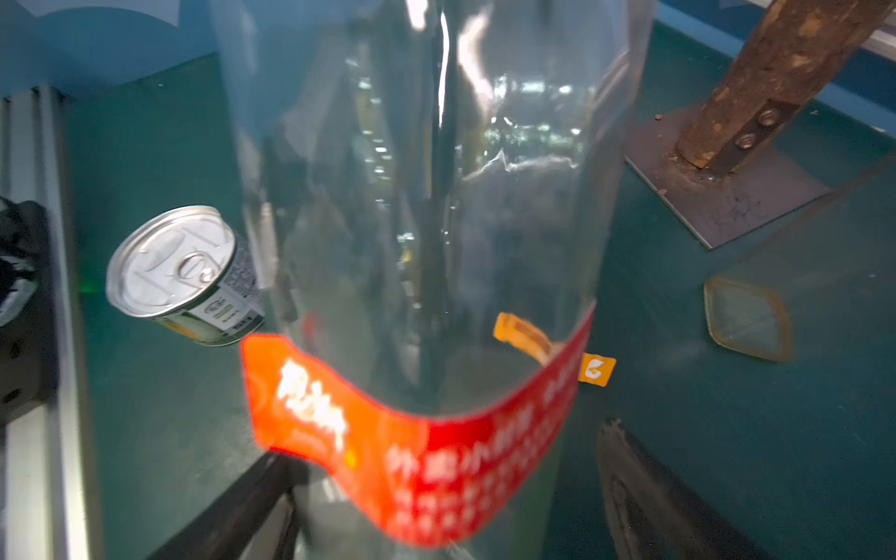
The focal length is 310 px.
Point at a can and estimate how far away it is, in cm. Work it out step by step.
Location: (182, 271)
Opposite edges: (163, 213), (195, 341)
Apparent size = √((195 − 163)² + (341 − 213)²) = 132 px
Actual size ≈ 8.9 cm
Depth = focal length × actual size / apparent size = 310 × 8.9 / 132 = 20.9 cm
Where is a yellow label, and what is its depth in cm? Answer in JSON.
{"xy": [595, 372], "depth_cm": 22.0}
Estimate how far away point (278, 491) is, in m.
0.078
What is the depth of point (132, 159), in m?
0.346
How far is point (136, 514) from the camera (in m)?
0.195
